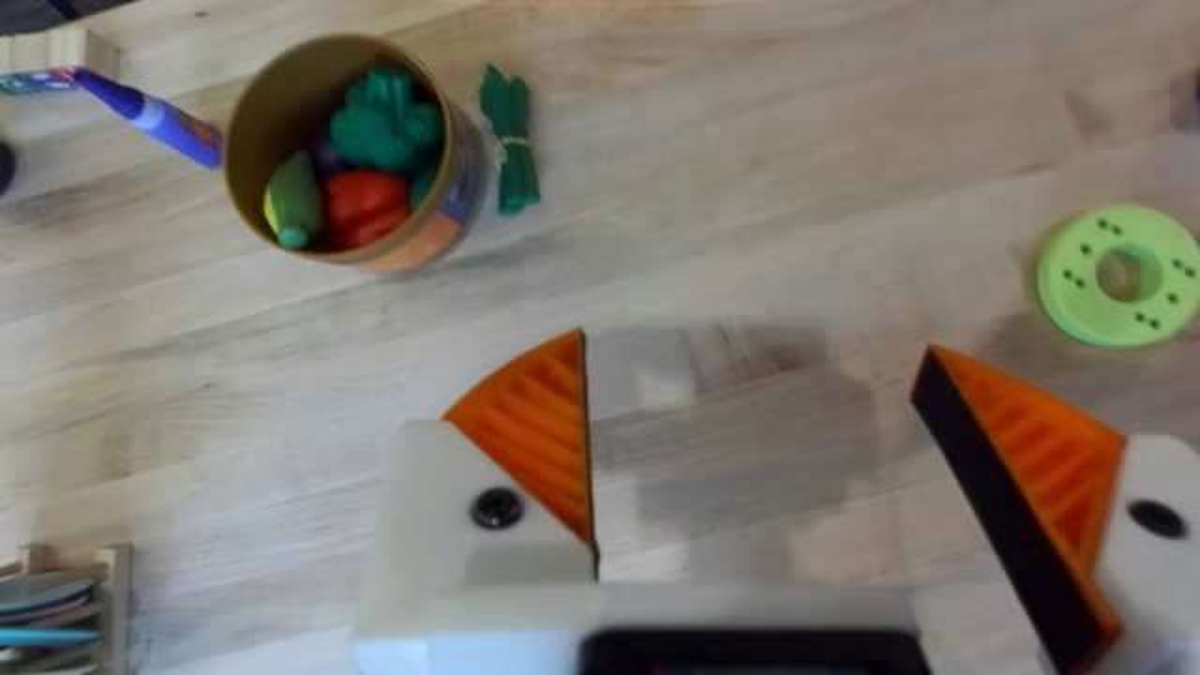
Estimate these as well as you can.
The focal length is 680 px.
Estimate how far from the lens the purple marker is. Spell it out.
Four hundred forty-nine millimetres.

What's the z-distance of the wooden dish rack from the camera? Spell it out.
Four hundred sixty-five millimetres.

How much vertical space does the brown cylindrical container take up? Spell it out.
Ninety-four millimetres.

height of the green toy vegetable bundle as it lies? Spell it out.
Twenty-two millimetres.

